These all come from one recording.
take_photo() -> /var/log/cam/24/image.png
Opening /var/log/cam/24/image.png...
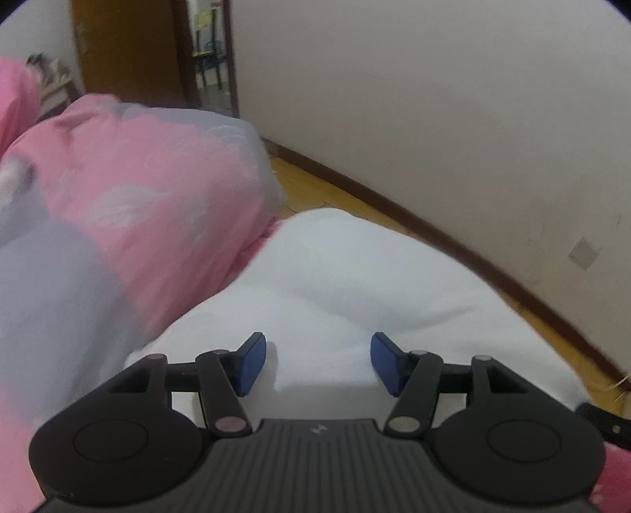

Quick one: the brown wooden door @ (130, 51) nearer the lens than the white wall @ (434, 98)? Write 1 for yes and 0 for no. 0
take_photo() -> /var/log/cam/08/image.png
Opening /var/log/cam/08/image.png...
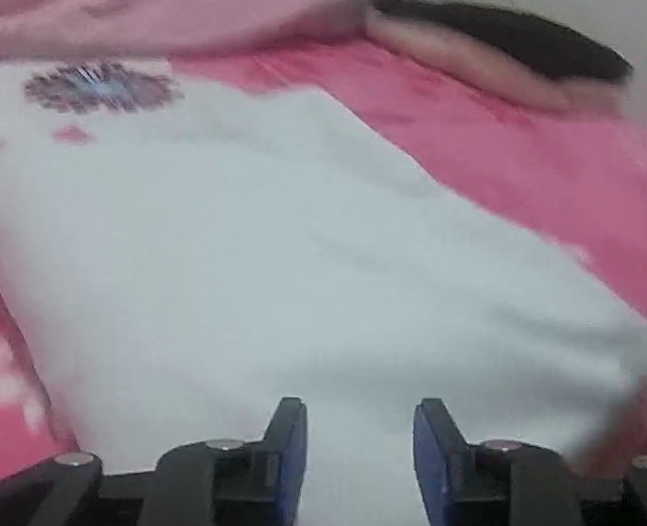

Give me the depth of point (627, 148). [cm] 68.8 cm.
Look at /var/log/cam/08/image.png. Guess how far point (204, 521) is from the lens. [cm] 8.1 cm.
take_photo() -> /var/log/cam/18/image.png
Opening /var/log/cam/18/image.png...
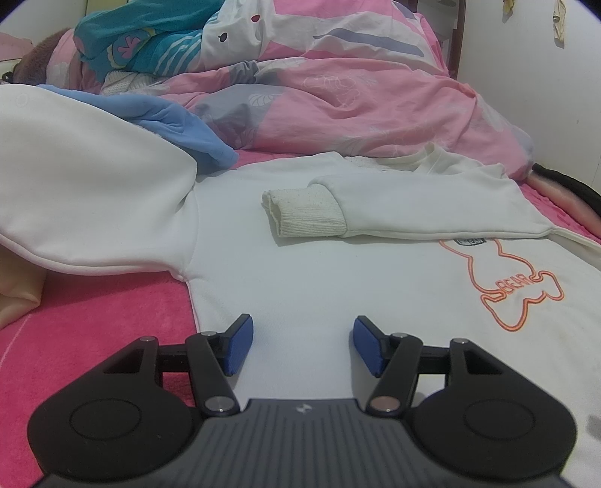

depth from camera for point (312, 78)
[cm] 46.1 cm.
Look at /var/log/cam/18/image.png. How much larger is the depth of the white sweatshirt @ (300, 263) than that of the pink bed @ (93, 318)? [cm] 6.0 cm.
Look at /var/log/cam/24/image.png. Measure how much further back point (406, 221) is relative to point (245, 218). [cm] 72.8 cm.
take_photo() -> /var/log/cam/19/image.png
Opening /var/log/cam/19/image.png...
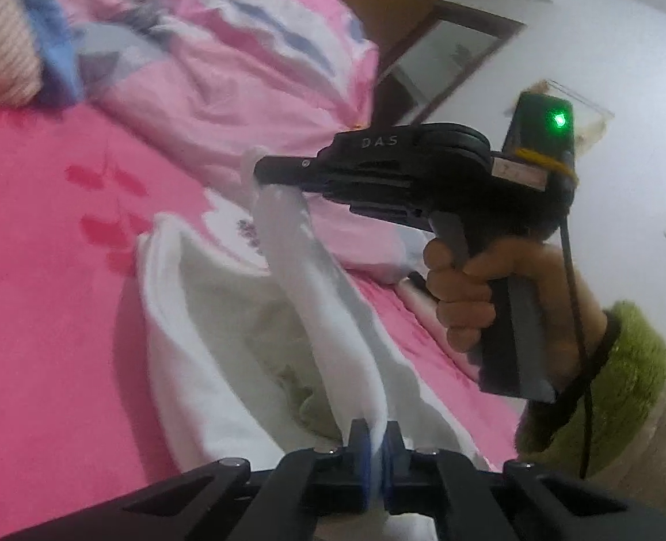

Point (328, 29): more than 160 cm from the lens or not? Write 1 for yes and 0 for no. 0
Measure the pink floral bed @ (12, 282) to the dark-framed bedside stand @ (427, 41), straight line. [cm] 328.8 cm.
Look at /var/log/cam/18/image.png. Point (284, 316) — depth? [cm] 16.3 cm.
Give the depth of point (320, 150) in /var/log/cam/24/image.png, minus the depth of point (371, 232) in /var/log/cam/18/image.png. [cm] 90.9 cm.
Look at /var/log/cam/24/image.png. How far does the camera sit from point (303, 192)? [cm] 120.7 cm.
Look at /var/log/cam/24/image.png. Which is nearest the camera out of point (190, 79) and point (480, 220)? Point (480, 220).
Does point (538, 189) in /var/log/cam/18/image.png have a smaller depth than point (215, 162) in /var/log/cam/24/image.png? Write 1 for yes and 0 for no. 0
